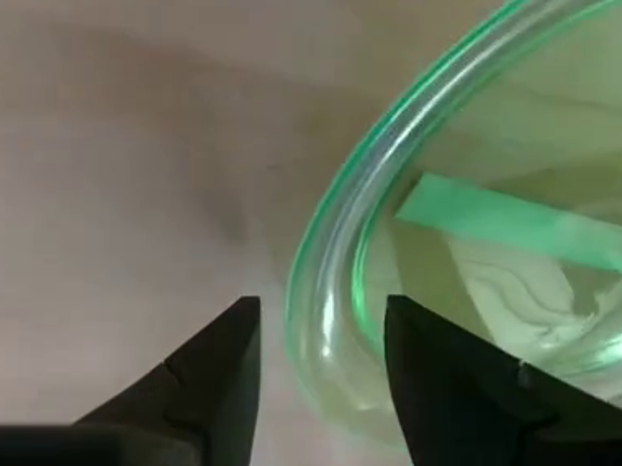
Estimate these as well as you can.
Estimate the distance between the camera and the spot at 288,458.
195 millimetres

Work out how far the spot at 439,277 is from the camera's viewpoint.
137 millimetres

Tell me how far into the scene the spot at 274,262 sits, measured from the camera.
121 millimetres

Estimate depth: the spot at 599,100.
113 millimetres

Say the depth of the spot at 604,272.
148 millimetres

